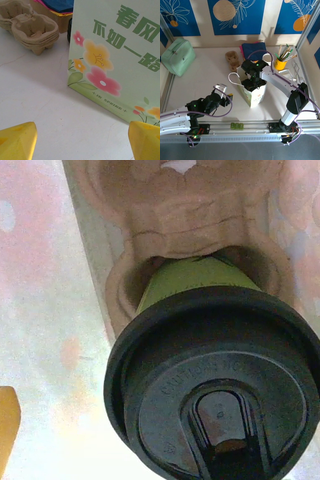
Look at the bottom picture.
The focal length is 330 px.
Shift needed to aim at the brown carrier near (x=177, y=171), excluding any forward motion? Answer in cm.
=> You point straight at the brown carrier near (x=177, y=171) after moving 0.2 cm to the left and 4.6 cm up.
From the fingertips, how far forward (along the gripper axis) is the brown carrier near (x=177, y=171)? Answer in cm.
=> The forward offset of the brown carrier near (x=177, y=171) from the gripper's fingertips along the tool axis is 13.7 cm.
